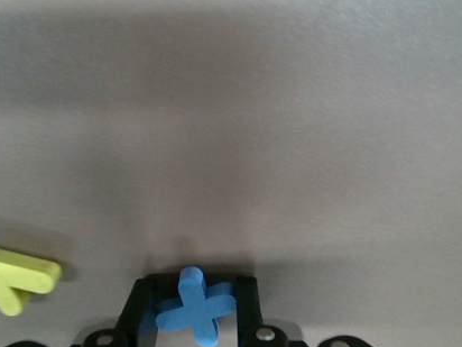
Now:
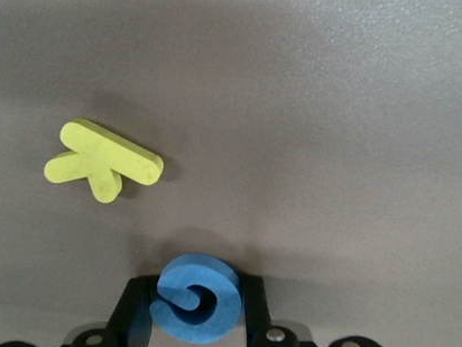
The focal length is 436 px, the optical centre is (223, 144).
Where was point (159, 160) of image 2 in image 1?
[53, 266]
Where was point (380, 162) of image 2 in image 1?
[255, 224]
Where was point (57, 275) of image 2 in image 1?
out of view
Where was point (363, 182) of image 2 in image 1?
[246, 245]
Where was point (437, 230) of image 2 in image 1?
[330, 273]
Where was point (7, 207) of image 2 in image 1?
out of view
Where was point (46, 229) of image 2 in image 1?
out of view
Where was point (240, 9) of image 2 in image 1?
[84, 121]
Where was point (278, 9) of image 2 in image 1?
[117, 113]
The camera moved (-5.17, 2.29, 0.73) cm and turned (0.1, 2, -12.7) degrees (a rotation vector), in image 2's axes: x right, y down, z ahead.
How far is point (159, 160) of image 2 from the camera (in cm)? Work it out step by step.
Match in image 1: (53, 266)
Lens distortion: small
Corrected for the turn = (53, 266) rotated by (-0.1, -2, 12.7) degrees = (12, 226)
Disparity in x = 12 − 159 = -147 px
Pixels from centre = 12 − 223 = -211 px
Depth = (focal length × move right − pixels from centre × move ahead) ÷ disparity = (436 × (-5.17) − (-211) × 0.73) ÷ (-147) = (-2254.12 − (-154.03)) ÷ (-147) = -2100.09 ÷ (-147) = 14.3 cm
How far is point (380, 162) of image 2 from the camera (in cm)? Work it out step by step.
Match in image 1: (255, 224)
Lens distortion: small
Corrected for the turn = (255, 224) rotated by (-0.1, -2, 12.7) degrees = (221, 228)
Disparity in x = 221 − 380 = -159 px
Pixels from centre = 221 − 223 = -2 px
Depth = (focal length × move right − pixels from centre × move ahead) ÷ disparity = (436 × (-5.17) − (-2) × 0.73) ÷ (-159) = (-2254.12 − (-1.46)) ÷ (-159) = -2252.66 ÷ (-159) = 14.2 cm
